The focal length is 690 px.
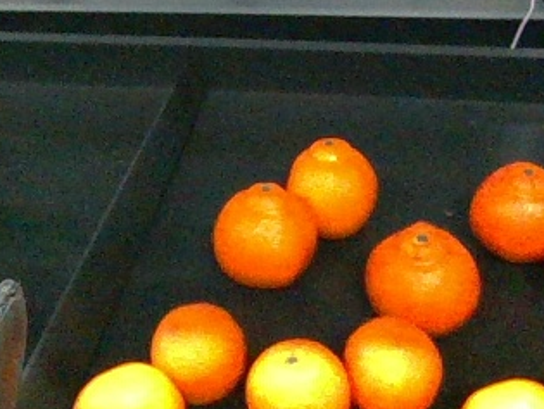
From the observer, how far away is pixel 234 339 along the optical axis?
0.553 m

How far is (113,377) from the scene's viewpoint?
0.507 meters

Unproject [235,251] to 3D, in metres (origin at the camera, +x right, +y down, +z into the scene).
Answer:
(-0.033, 0.041, 0.623)

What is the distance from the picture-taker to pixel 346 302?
2.114 ft

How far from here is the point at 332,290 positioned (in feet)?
2.157

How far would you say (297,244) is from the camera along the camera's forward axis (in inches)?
24.72

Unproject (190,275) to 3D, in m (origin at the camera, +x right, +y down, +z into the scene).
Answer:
(-0.081, 0.070, 0.691)

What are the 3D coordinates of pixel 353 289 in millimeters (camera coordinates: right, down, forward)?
(76, 79, 659)

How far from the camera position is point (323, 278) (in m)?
0.670

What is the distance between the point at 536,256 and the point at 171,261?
0.353 m

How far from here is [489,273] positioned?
0.664 m

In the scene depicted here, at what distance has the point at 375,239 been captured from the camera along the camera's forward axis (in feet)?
2.342

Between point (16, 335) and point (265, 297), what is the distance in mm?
560

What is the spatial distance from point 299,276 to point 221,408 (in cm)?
16.8

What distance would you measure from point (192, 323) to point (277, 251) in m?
0.107

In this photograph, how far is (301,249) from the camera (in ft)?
2.074
